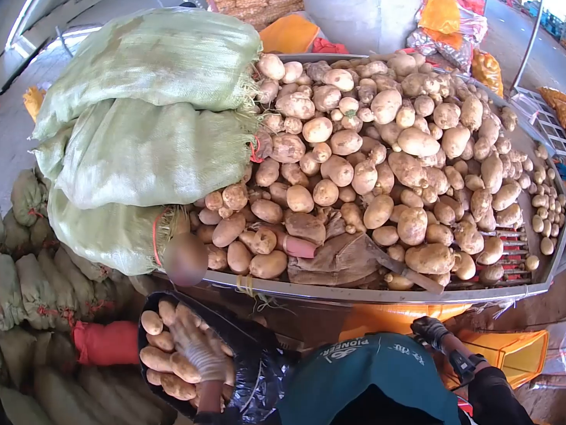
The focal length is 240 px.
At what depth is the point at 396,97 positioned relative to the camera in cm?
47.7

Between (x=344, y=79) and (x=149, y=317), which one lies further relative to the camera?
(x=149, y=317)

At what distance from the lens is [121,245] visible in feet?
1.599

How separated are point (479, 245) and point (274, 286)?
1.638 ft

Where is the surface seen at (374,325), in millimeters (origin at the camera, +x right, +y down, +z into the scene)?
(334, 419, 758)

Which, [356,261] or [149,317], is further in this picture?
[149,317]

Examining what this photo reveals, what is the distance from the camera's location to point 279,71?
548 millimetres

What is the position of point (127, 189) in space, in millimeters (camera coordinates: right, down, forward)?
(-347, -51, 444)

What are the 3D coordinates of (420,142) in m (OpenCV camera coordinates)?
(0.303, -0.156, 0.448)

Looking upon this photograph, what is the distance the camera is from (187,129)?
1.548ft

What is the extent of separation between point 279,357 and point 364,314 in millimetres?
322

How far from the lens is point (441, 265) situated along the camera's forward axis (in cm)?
40.3

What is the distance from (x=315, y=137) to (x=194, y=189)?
29.9 cm

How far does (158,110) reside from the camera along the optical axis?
19.05 inches

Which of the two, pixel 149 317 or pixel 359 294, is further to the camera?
pixel 149 317

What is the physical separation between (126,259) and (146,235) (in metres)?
0.095

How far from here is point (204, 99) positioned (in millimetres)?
488

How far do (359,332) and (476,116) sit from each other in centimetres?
88.5

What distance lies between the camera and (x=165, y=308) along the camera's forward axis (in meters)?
0.638

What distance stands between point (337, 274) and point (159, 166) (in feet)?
1.491

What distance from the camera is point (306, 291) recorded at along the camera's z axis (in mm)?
486
